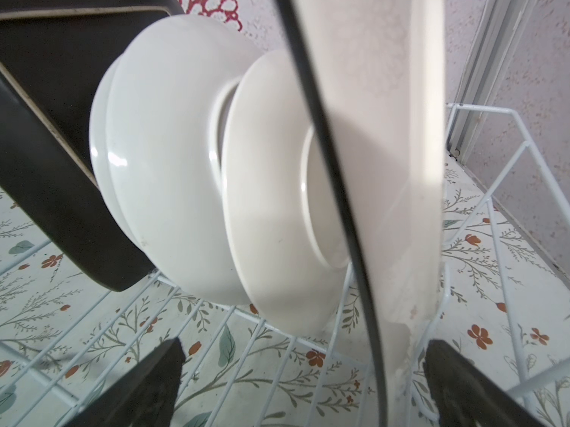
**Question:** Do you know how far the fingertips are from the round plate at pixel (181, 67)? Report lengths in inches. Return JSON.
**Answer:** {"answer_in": 5.6}

